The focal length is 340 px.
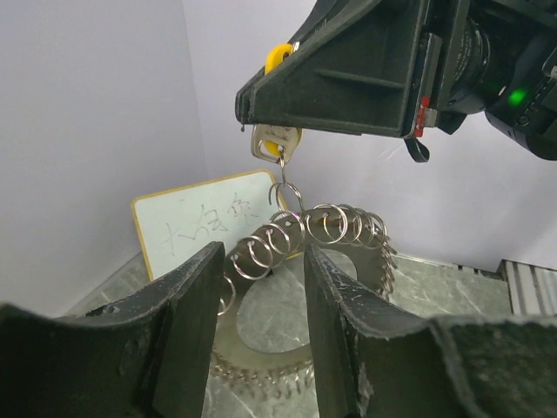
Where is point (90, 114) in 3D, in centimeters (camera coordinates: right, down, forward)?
(-32.5, -16.8, 58.6)

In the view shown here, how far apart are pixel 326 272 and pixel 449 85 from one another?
0.408 feet

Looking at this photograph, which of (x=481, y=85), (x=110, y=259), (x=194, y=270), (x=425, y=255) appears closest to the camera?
(x=194, y=270)

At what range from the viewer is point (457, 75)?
19.6 cm

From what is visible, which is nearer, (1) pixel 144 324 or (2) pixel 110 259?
(1) pixel 144 324

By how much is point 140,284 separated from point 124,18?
49.2 cm

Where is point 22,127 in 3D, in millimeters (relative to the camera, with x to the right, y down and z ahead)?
(-375, -123, 495)

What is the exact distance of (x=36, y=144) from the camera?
51.8 cm

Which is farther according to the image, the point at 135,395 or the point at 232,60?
the point at 232,60

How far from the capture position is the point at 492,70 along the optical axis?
0.217 meters

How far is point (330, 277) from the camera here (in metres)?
0.111

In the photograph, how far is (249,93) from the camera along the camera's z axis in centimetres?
14.5

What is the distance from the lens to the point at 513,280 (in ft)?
2.092

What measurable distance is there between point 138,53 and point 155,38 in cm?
5.2

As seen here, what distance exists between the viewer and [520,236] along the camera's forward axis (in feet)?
2.132

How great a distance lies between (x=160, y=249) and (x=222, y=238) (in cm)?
11.7

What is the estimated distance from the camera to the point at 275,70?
0.142 m
